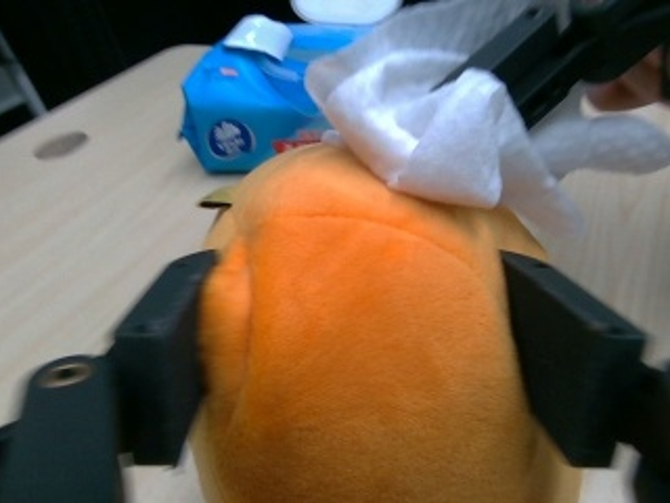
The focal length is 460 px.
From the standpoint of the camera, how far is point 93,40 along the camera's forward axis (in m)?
1.41

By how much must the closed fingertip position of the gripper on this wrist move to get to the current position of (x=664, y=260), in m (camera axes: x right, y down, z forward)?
(0.158, -0.003, 0.116)

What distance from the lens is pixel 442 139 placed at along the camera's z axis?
88 millimetres

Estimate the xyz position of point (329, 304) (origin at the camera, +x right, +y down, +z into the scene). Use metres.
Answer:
(-0.001, 0.009, 0.076)

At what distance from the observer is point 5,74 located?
166.4cm

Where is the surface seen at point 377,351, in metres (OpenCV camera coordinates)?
(0.007, 0.016, 0.074)

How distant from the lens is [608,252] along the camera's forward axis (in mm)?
238

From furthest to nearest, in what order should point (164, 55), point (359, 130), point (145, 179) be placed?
1. point (164, 55)
2. point (145, 179)
3. point (359, 130)

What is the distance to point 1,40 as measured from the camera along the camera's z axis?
1.60m

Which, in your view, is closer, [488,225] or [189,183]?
[488,225]

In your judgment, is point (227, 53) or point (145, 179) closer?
point (227, 53)

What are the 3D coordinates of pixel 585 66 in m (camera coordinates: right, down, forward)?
(0.054, -0.040, 0.101)

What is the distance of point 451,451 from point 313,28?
0.33 metres

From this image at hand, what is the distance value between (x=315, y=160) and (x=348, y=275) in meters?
0.03

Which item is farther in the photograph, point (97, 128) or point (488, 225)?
point (97, 128)

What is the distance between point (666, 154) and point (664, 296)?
127mm

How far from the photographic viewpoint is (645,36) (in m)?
0.10

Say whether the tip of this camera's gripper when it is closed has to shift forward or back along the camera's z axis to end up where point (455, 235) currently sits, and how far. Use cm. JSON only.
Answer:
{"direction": "back", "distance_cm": 3.0}

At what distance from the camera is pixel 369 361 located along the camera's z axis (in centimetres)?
7.4

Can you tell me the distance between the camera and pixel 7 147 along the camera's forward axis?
1.389 feet

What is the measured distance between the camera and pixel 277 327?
0.245 feet

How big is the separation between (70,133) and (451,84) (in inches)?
17.74

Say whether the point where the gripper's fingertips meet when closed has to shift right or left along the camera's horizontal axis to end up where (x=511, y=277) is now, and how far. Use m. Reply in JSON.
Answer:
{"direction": "right", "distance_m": 0.029}

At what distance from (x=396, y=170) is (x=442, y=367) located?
0.04 meters

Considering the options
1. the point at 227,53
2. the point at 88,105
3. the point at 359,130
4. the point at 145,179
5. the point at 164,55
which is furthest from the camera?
the point at 164,55

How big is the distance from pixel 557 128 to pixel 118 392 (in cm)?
11.3

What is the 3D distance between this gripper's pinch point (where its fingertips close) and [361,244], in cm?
3.7
